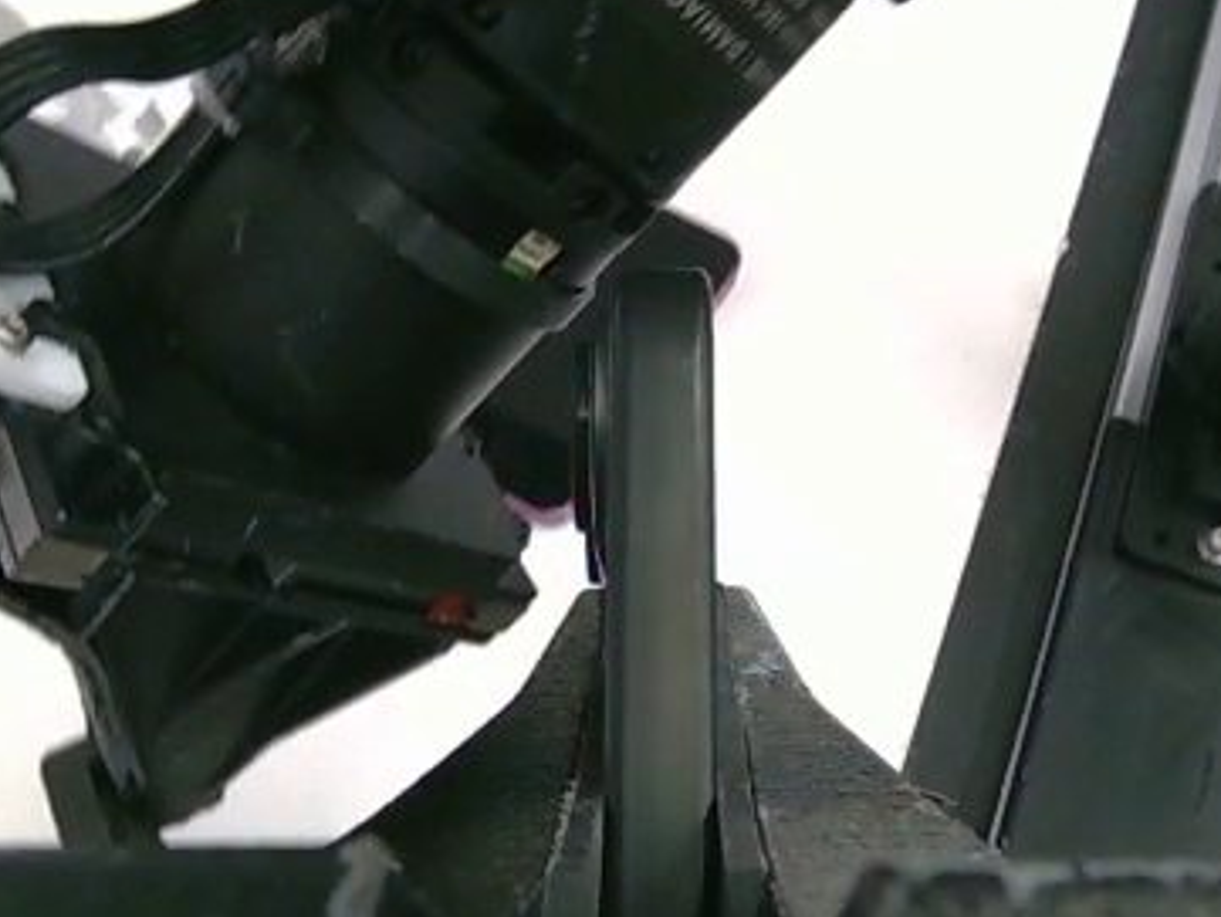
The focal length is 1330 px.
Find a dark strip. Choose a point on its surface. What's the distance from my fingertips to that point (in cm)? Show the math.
Where the fingertips would meet: at (668, 618), depth ≈ 14.9 cm
Dark strip: at (996, 644), depth ≈ 47.4 cm
Ahead = object depth - fingertip depth = 47.4 - 14.9 = 32.5 cm
Right of the fingertips ≈ 11.3 cm
Down from the fingertips ≈ 4.7 cm
Straight-line distance = √(ahead² + right² + down²) = √(32.5² + 11.3² + 4.7²) = 34.7 cm
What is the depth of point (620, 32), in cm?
15.7
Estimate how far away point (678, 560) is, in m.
0.102
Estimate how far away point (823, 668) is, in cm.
45.8
